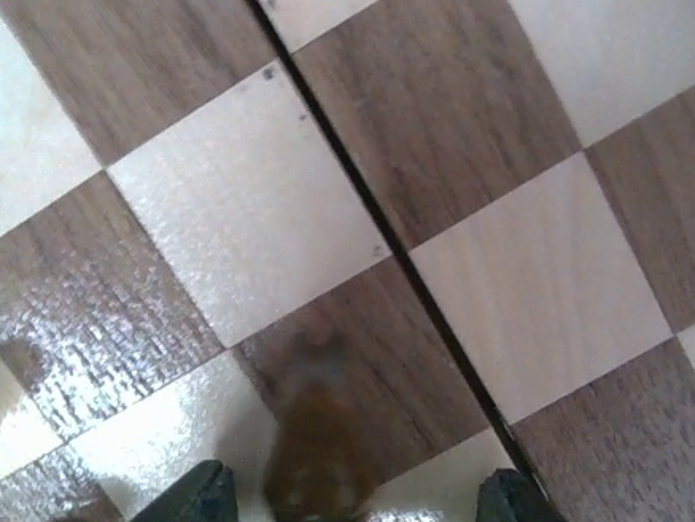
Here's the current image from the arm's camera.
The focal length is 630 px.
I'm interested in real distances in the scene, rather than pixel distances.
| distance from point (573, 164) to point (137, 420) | 74 millimetres |
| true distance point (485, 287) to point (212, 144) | 43 millimetres |
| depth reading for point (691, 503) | 94 millimetres |
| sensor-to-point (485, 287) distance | 89 millimetres |
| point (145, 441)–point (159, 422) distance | 4 millimetres |
